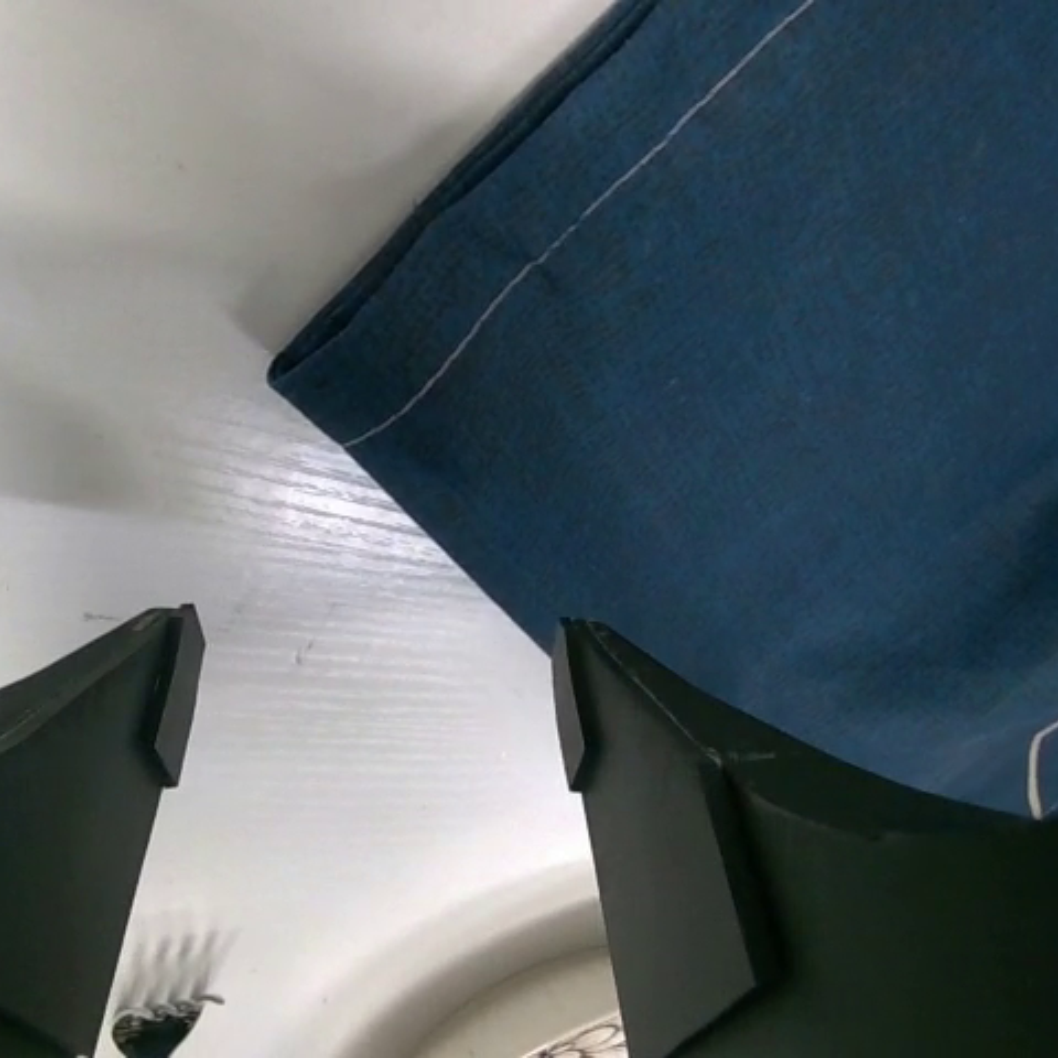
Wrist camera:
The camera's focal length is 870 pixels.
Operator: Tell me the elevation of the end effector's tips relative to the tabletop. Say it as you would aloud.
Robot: Thirty-five millimetres
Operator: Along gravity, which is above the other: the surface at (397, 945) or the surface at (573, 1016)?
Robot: The surface at (573, 1016)
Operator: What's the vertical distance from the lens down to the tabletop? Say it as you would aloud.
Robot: One hundred forty-one millimetres
